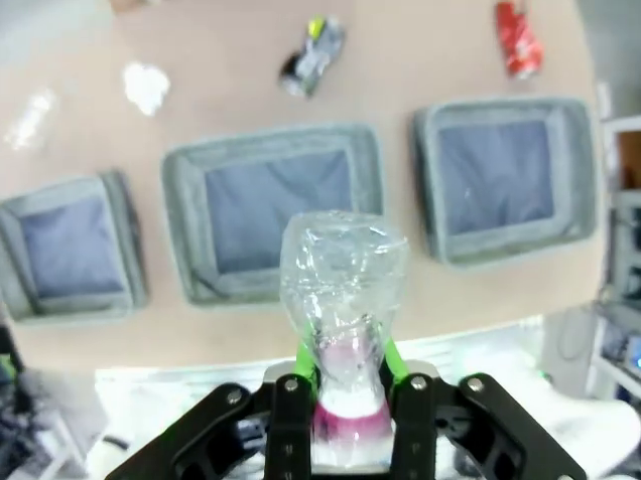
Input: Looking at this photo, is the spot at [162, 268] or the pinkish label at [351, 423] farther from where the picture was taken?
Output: the spot at [162, 268]
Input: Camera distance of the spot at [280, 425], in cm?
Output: about 9.1 centimeters
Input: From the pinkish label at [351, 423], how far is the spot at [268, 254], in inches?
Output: about 17.2 inches
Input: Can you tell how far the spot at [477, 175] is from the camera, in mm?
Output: about 526 millimeters
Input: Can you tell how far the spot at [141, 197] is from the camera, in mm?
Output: about 524 millimeters
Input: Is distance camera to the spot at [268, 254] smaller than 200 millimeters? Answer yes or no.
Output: no
